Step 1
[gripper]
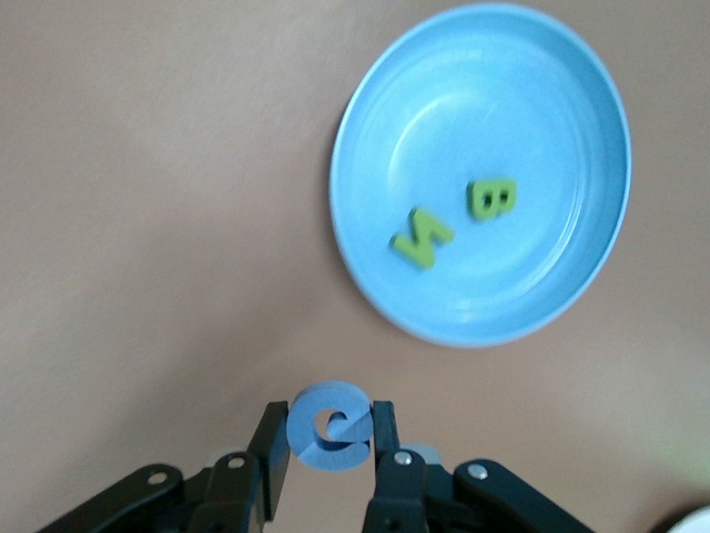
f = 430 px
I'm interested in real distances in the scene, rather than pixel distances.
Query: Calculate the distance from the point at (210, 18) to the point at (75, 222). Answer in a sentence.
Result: The real-world distance between the point at (210, 18) and the point at (75, 222) is approximately 13 cm.
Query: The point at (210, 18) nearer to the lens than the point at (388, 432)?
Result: no
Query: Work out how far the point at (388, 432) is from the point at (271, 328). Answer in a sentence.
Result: The straight-line distance between the point at (388, 432) and the point at (271, 328) is 15 cm.
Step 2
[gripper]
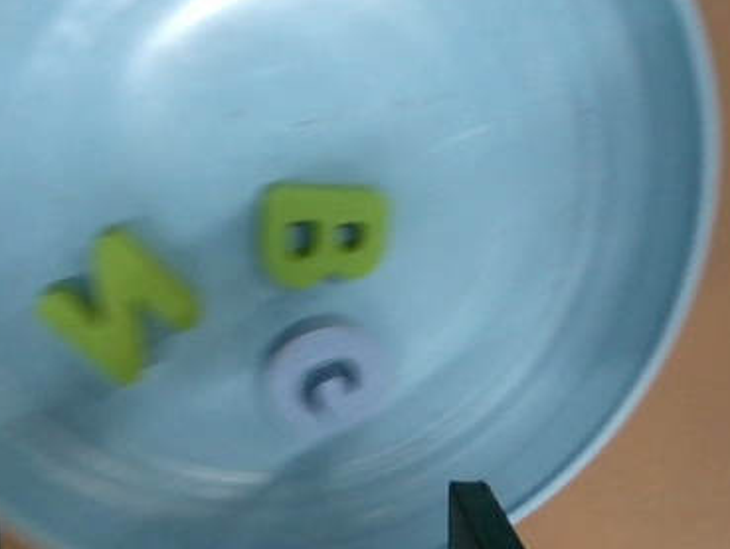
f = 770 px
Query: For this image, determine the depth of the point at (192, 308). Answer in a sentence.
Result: The point at (192, 308) lies at roughly 18 cm from the camera.
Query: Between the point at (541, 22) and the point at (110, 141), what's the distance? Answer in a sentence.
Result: A string stretched from the point at (541, 22) to the point at (110, 141) would measure 11 cm.
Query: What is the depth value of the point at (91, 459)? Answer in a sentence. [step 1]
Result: The point at (91, 459) appears at a camera distance of 25 cm.
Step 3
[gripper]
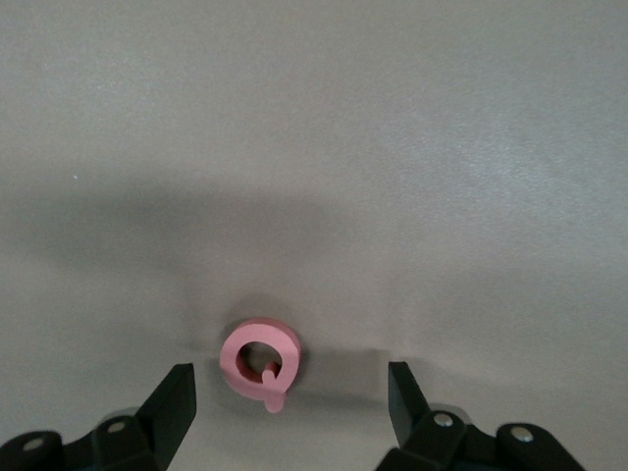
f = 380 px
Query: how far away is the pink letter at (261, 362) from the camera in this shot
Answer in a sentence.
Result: From the viewpoint of this photo, the pink letter at (261, 362) is 16 cm away.
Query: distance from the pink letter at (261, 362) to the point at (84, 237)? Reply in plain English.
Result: Straight-line distance, the pink letter at (261, 362) to the point at (84, 237): 9 cm.
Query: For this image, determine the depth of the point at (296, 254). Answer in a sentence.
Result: The depth of the point at (296, 254) is 16 cm.
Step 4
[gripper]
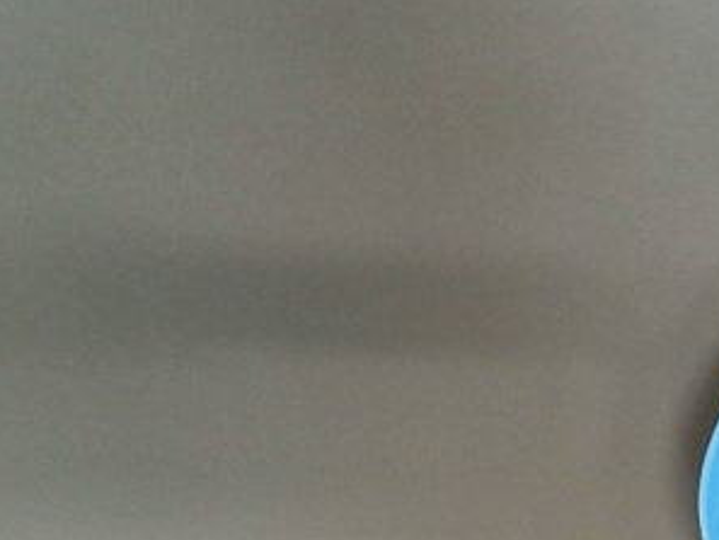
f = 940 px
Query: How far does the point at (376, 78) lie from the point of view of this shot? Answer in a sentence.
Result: From the lens, the point at (376, 78) is about 36 cm away.
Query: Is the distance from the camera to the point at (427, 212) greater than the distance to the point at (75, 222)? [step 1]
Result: yes
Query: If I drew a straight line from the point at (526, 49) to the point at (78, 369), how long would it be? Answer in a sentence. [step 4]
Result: distance from the point at (526, 49) to the point at (78, 369) is roughly 24 cm
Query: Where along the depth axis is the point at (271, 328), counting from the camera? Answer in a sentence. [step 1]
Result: The point at (271, 328) lies at roughly 26 cm from the camera.
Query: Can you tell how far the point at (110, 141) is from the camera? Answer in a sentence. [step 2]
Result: The camera sees the point at (110, 141) at a depth of 17 cm.
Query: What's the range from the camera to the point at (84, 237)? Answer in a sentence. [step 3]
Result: The camera depth at the point at (84, 237) is 16 cm.
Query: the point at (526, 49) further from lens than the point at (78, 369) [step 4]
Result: no
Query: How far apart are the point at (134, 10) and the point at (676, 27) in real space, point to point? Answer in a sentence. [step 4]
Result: distance from the point at (134, 10) to the point at (676, 27) is roughly 20 cm
